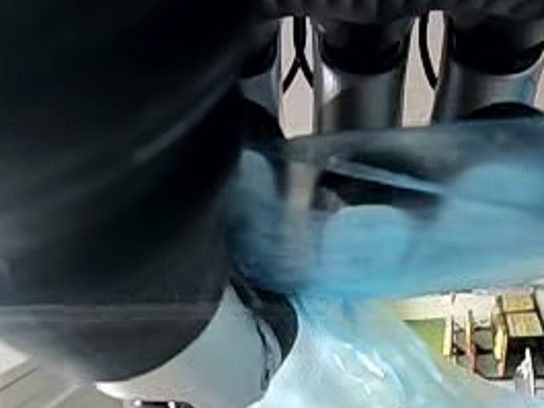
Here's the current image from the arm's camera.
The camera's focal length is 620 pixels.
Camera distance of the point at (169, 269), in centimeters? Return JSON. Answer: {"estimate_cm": 7.5}
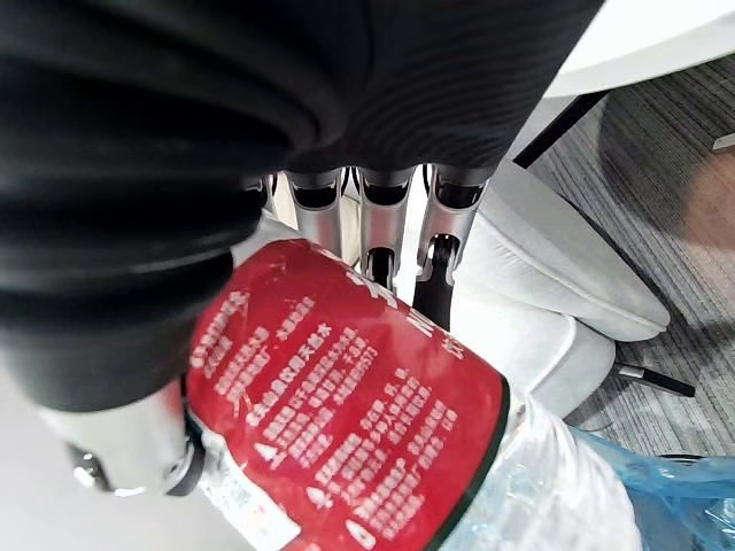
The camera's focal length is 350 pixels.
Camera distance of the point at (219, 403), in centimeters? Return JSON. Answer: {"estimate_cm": 7.5}
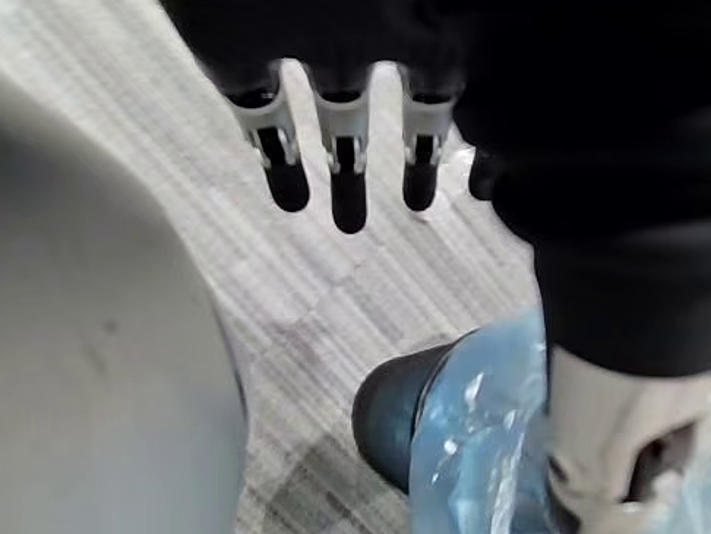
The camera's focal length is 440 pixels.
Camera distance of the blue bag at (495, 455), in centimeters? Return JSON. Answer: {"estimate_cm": 28.1}
